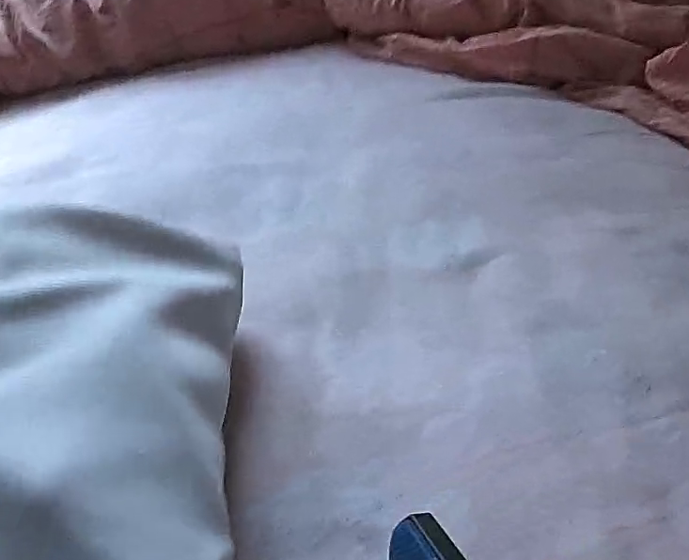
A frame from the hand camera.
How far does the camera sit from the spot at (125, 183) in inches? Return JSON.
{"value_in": 18.3}
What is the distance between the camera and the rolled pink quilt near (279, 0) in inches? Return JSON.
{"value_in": 35.0}
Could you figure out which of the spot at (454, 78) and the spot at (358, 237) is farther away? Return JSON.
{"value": "spot at (454, 78)"}
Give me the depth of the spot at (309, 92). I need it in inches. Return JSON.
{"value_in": 26.5}
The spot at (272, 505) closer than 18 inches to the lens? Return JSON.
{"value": true}
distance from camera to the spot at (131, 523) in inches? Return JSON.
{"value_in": 5.0}
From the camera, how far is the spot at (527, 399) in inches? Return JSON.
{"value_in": 9.7}
